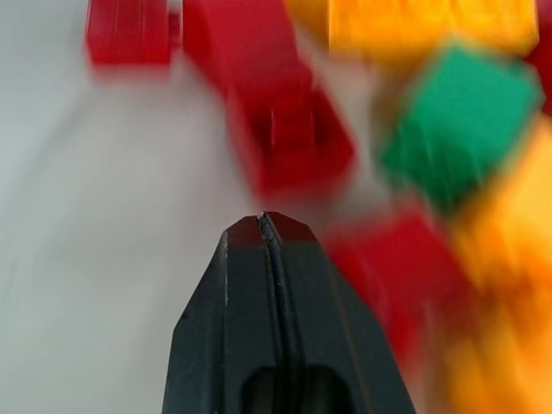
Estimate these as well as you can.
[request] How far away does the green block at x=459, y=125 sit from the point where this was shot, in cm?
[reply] 11.3 centimetres
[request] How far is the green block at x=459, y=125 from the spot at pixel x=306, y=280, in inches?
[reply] 2.7 inches
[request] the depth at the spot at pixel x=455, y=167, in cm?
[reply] 11.6 centimetres
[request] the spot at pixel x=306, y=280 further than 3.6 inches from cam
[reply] no
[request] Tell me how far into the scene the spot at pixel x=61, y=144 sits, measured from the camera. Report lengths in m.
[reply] 0.136 metres
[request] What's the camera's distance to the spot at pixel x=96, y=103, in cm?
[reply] 14.4 centimetres
